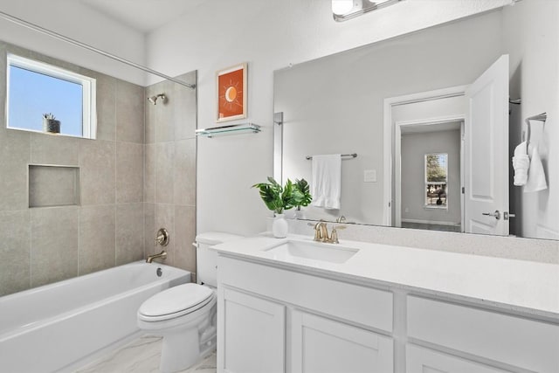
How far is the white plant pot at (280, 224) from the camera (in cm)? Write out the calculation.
Endpoints: (280, 214), (280, 238)
Real span ~ 14.7 cm
Span in the image = 238 - 214 = 24 px
Focal length ~ 270 px
Depth = focal length * real span / span in the image = 270 * 14.7 / 24 = 165.4 cm
